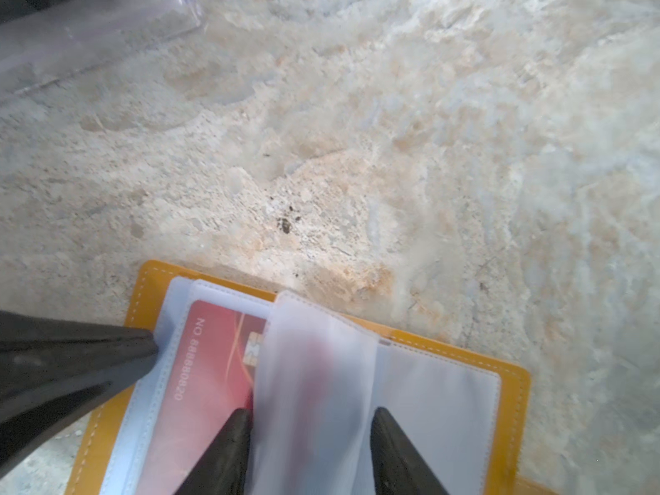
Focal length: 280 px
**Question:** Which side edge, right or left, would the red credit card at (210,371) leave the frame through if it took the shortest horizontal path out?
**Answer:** left

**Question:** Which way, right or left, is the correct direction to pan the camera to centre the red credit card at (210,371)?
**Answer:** left

